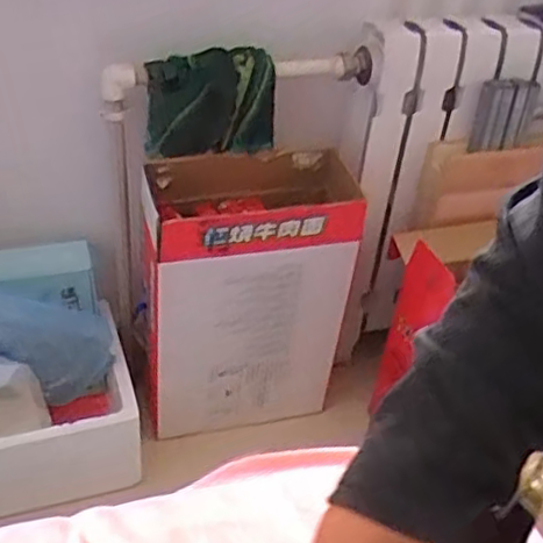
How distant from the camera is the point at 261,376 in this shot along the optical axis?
1303 millimetres

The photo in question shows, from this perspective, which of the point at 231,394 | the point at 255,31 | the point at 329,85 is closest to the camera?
the point at 255,31

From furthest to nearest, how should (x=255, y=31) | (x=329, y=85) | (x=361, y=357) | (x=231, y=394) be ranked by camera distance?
(x=361, y=357) → (x=231, y=394) → (x=329, y=85) → (x=255, y=31)

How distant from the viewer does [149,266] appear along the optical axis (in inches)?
45.10

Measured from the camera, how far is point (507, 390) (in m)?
0.395

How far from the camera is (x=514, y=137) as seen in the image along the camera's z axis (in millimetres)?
1233

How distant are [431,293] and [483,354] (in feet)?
2.375

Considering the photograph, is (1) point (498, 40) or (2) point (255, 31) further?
(1) point (498, 40)

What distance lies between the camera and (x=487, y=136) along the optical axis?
1.216 meters

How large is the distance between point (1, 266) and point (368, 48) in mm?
664

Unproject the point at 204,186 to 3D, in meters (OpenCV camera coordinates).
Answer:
(-0.106, -0.133, 1.160)

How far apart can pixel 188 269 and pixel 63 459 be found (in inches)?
14.56

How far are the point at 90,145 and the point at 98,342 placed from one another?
33.8 centimetres

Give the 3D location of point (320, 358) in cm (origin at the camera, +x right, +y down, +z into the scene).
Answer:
(8.9, 15.9, 134.3)

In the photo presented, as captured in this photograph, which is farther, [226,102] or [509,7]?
[509,7]

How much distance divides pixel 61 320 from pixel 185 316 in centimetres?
18.9

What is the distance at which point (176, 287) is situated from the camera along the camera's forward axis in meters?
1.076

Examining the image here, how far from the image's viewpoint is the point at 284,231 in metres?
1.073

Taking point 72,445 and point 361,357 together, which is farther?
point 361,357

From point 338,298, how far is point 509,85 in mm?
436

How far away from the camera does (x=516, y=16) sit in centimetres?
125.0

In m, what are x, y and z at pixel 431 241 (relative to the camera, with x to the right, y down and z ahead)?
(0.272, -0.051, 1.263)

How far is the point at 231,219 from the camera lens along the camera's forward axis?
3.366ft
